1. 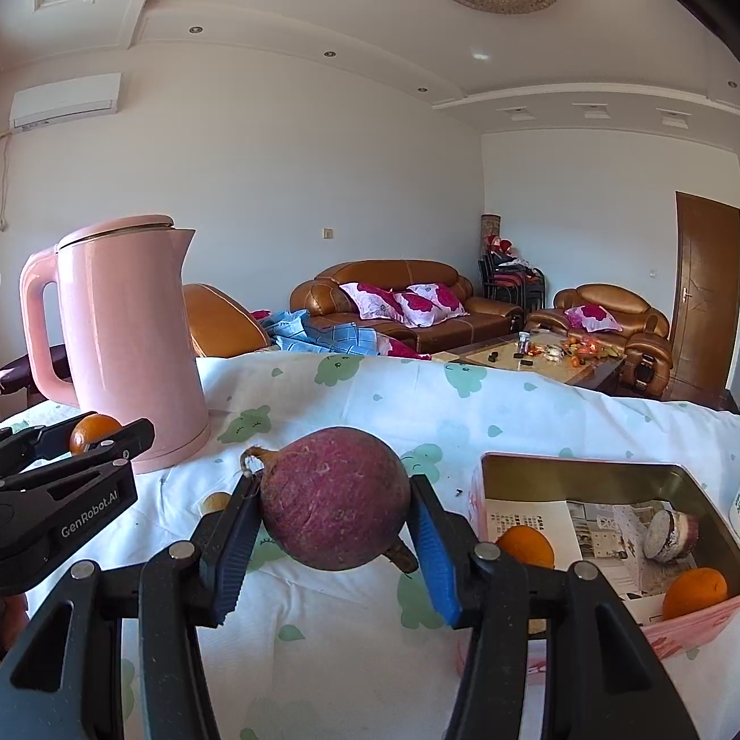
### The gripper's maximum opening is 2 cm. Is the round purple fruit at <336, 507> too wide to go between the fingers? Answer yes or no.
Yes.

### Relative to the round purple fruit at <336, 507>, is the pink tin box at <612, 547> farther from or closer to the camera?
Farther.

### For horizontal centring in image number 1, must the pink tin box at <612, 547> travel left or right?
Left.

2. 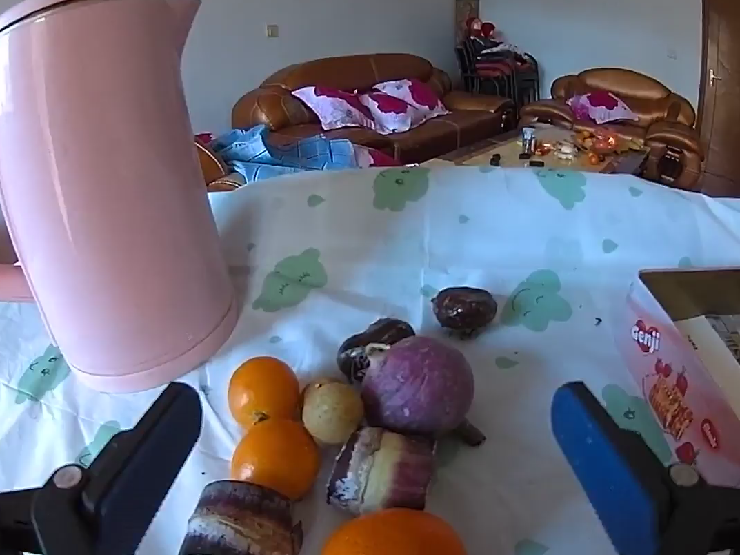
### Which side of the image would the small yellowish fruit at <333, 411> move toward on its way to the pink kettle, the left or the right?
Left.

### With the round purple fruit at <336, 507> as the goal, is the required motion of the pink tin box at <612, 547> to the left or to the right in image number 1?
Left.

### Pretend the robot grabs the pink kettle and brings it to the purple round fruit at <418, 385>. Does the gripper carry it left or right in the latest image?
Right.

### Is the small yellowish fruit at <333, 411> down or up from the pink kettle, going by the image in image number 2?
Down.

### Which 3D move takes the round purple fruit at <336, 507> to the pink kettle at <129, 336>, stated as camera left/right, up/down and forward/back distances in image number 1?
Left 17.5 cm, then up 8.0 cm, then forward 16.7 cm.

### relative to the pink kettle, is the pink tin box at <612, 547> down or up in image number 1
Down.

